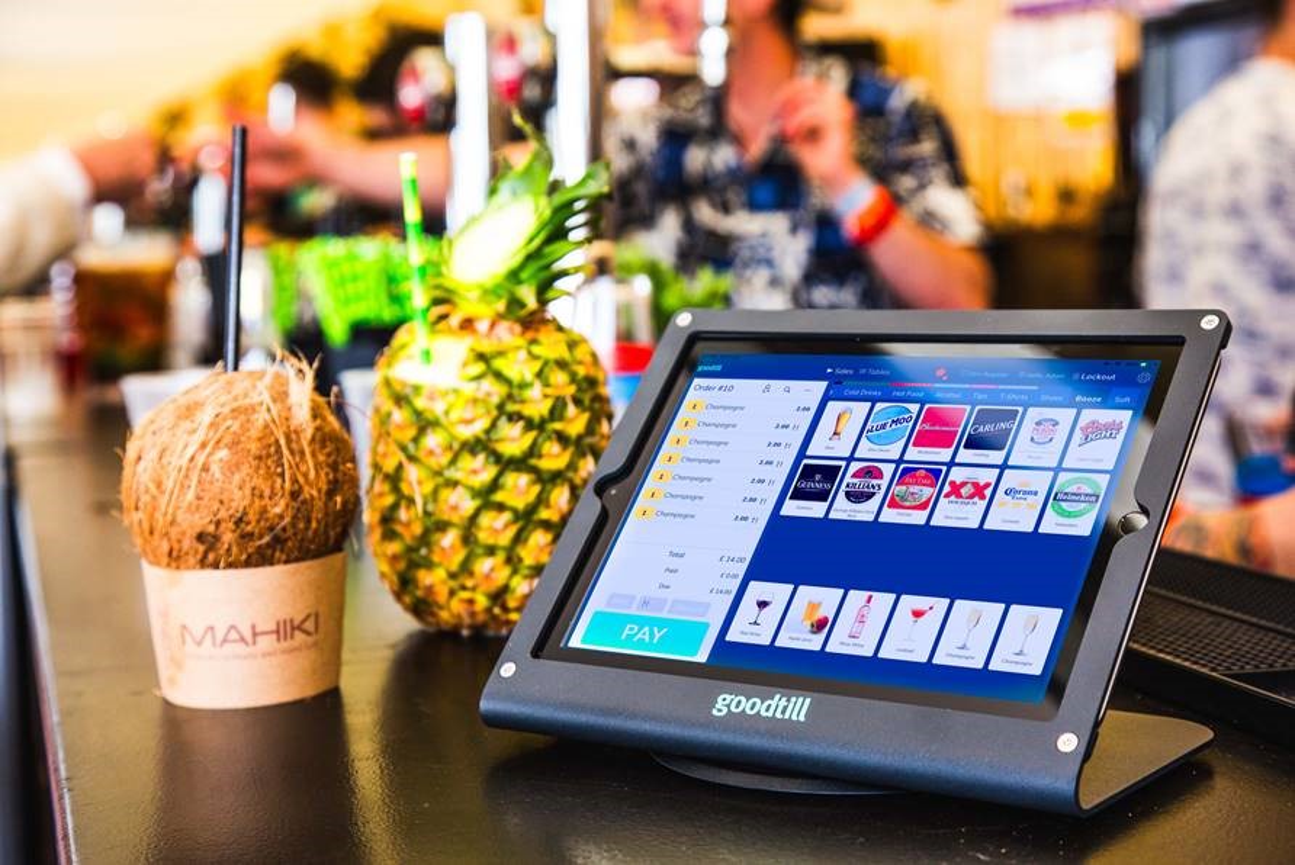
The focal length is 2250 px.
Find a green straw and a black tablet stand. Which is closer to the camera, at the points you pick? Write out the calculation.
Green straw: pixel (415, 247), depth ≈ 111.7 cm
Black tablet stand: pixel (1092, 785), depth ≈ 89.7 cm
Compare the depths: 89.7 < 111.7
Closer: black tablet stand
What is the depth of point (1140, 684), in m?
1.03
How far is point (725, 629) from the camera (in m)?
0.95
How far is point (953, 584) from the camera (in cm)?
92.1
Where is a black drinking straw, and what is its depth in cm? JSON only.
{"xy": [234, 246], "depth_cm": 110.8}
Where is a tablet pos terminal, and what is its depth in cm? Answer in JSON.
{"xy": [876, 555], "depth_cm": 94.5}
